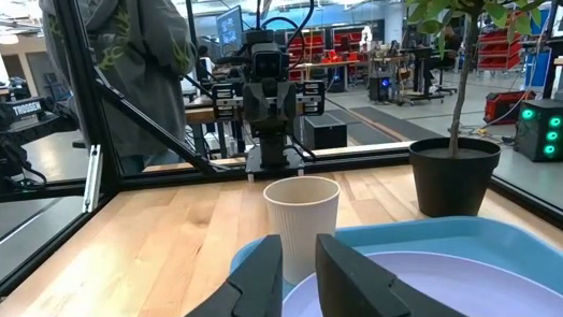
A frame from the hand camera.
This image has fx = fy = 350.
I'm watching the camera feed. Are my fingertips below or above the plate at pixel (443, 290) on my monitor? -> In the 2D image, the fingertips are above the plate at pixel (443, 290).
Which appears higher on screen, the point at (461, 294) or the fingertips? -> In the frame, the fingertips appear higher than the point at (461, 294).
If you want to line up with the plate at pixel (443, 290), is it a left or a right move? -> right
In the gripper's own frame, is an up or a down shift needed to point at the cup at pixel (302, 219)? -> Go down.
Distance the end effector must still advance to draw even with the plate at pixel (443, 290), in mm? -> That'd be 206 millimetres.
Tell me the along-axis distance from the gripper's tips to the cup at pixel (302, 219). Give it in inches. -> Estimated 8.3 inches.
